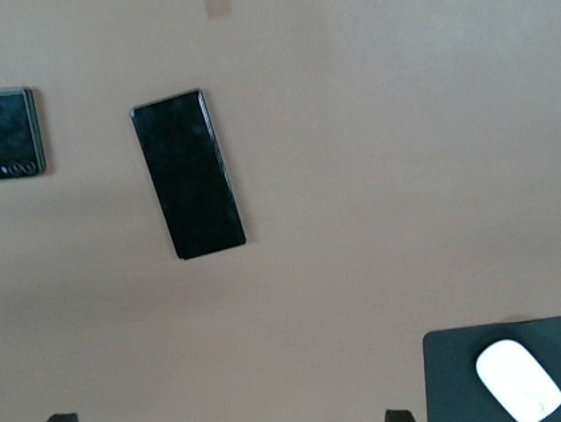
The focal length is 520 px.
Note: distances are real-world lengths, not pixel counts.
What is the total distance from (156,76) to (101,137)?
0.262ft

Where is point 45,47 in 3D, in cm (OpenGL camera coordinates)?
(-21.9, 15.2, -47.6)

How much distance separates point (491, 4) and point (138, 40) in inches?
12.86

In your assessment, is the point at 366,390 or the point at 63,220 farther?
the point at 366,390

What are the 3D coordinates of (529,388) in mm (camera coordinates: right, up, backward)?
(269, -191, -554)

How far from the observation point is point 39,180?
504 mm

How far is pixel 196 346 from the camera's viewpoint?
21.57 inches

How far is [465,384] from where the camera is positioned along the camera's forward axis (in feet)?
1.860

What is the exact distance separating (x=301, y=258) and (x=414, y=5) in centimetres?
26.3

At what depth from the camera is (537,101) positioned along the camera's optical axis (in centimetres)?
50.3

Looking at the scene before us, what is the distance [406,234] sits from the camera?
52.8 cm

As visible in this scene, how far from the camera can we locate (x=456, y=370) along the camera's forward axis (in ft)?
1.847

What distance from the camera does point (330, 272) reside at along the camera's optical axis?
534 mm

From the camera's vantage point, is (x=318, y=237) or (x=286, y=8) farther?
(x=318, y=237)

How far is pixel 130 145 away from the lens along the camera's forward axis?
1.639 ft

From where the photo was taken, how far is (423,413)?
1.887 ft

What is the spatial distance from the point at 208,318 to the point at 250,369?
75mm

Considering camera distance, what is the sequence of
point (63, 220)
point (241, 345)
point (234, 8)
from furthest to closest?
point (241, 345)
point (63, 220)
point (234, 8)

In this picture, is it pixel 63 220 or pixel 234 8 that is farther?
pixel 63 220

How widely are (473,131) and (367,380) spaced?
0.934ft

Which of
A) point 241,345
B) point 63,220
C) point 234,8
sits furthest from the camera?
point 241,345

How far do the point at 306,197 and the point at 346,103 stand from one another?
99mm

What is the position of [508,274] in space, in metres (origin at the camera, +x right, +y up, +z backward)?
(0.238, -0.067, -0.542)
